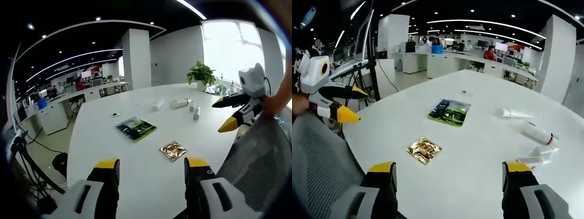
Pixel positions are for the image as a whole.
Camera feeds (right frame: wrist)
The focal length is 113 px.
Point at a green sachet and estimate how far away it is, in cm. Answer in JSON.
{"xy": [449, 112], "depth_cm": 39.7}
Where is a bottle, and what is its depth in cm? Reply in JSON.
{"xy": [537, 133], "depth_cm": 29.3}
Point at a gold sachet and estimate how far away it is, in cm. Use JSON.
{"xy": [423, 150], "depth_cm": 25.6}
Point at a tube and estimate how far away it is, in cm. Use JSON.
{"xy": [515, 114], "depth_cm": 40.0}
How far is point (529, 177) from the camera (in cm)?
6.5
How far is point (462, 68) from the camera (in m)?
3.104
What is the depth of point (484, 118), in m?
0.392
